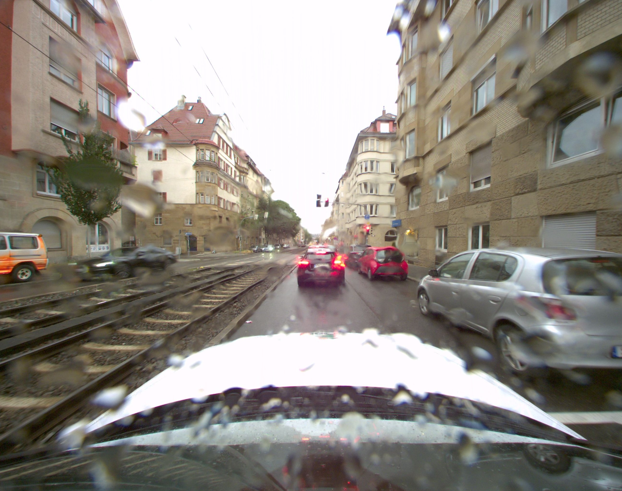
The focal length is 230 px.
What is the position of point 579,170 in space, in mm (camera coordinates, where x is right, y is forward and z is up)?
(6810, 6000, 1866)

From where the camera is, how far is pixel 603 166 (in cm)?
552

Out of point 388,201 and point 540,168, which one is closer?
point 540,168

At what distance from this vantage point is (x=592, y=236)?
5.76 m

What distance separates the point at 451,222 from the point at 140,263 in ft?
51.0

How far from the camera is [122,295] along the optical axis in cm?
762

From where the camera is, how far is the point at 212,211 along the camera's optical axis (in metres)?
35.5

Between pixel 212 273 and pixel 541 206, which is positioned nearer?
pixel 541 206

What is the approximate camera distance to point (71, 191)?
1244cm

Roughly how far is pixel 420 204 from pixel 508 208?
7.11m

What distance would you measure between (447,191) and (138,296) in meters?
14.4

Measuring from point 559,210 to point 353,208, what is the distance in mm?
36652

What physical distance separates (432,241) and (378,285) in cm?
685

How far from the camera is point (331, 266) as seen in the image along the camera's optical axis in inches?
334

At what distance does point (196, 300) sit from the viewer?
6.98 metres

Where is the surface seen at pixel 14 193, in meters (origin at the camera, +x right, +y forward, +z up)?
(-16.08, 12.43, 2.69)

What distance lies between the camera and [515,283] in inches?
111

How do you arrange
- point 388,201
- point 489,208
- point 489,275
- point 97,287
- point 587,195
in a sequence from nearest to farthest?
point 489,275 → point 587,195 → point 97,287 → point 489,208 → point 388,201

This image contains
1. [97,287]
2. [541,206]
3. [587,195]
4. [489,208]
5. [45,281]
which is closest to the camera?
[587,195]

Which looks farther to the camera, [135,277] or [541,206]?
[135,277]

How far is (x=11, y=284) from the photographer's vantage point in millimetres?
8818

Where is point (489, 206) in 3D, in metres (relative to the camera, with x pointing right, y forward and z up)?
(6.84, 9.12, 1.46)

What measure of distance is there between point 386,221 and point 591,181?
1167 inches
